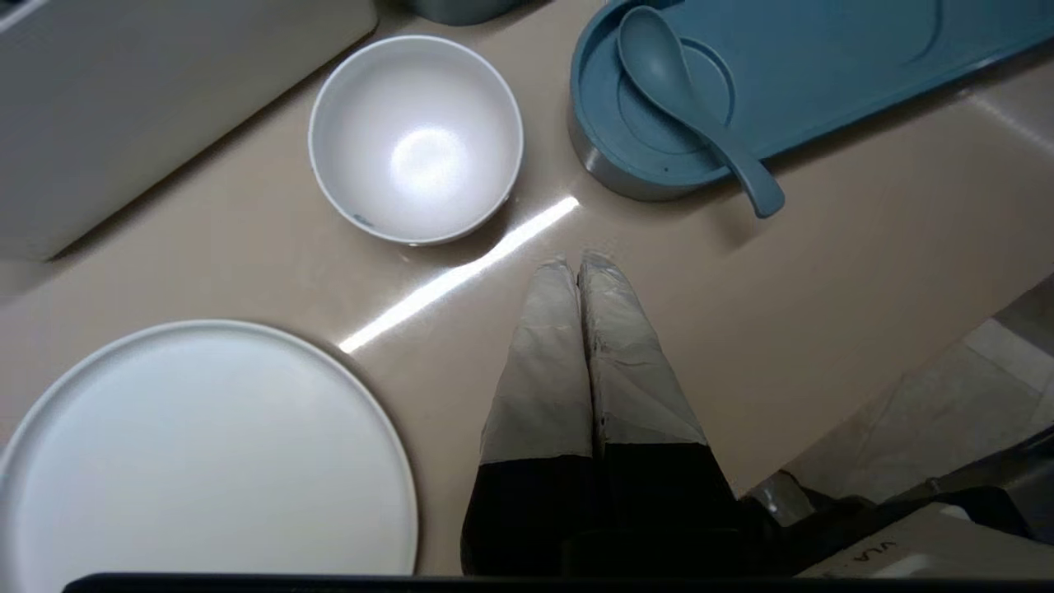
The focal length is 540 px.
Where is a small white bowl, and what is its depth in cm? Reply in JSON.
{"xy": [415, 133], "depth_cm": 33.7}
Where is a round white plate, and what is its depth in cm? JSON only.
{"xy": [207, 458], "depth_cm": 33.0}
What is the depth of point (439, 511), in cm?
33.9
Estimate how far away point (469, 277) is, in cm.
35.1
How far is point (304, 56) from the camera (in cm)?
32.7
